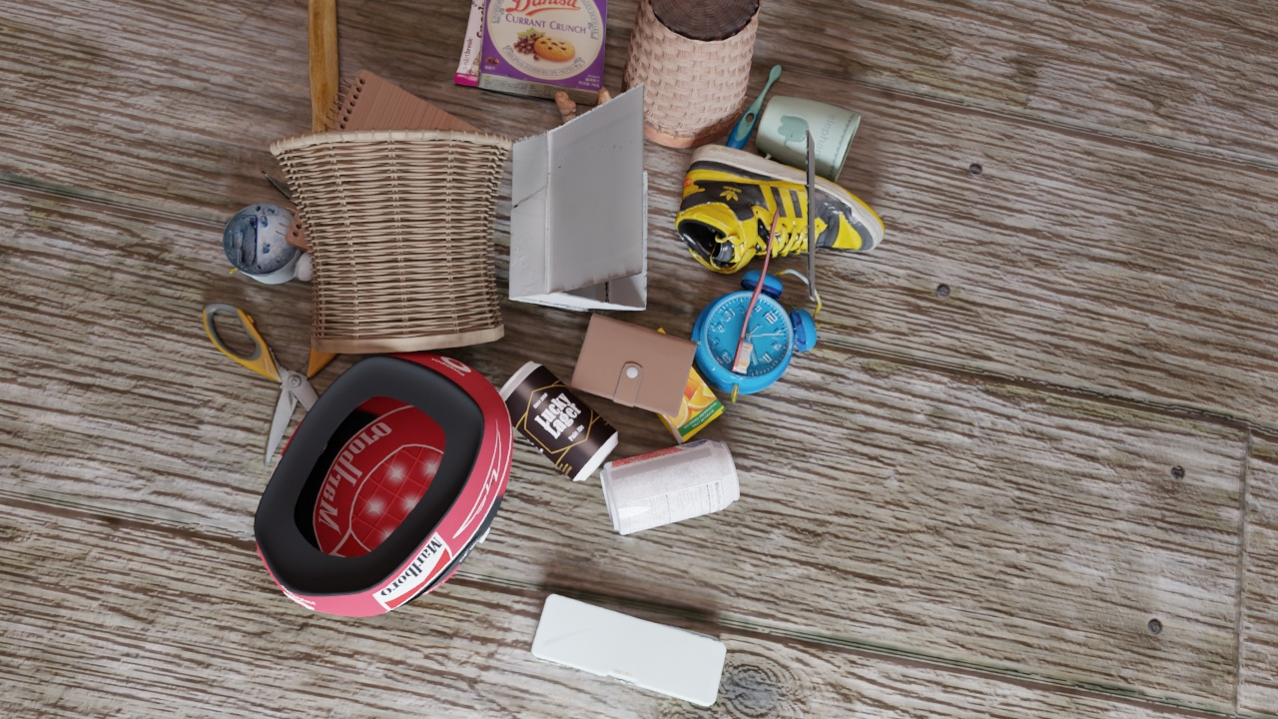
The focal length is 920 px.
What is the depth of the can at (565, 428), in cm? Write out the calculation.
Edges: (510, 377), (602, 463)
Real span parallel to the image plane ≈ 13.6 cm
Span in pixels = √((602 − 510)² + (463 − 377)²) = 126 px
Distance from the camera = focal length × real span / span in pixels = 920 × 13.6 / 126 = 99.3 cm
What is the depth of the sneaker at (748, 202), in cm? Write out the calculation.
Edges: (682, 180), (879, 244)
Real span parallel to the image plane ≈ 23.4 cm
Span in pixels = √((879 − 682)² + (244 − 180)²) = 207 px
Distance from the camera = focal length × real span / span in pixels = 920 × 23.4 / 207 = 104.0 cm
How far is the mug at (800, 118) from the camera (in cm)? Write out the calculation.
Edges: (761, 115), (848, 148)
Real span parallel to the image plane ≈ 10.9 cm
Span in pixels = √((848 − 761)² + (148 − 115)²) = 93 px
Distance from the camera = focal length × real span / span in pixels = 920 × 10.9 / 93 = 107.8 cm
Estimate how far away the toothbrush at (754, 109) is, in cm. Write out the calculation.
Edges: (777, 65), (732, 148)
Real span parallel to the image plane ≈ 11.4 cm
Span in pixels = √((777 − 732)² + (148 − 65)²) = 94 px
Distance from the camera = focal length × real span / span in pixels = 920 × 11.4 / 94 = 111.6 cm
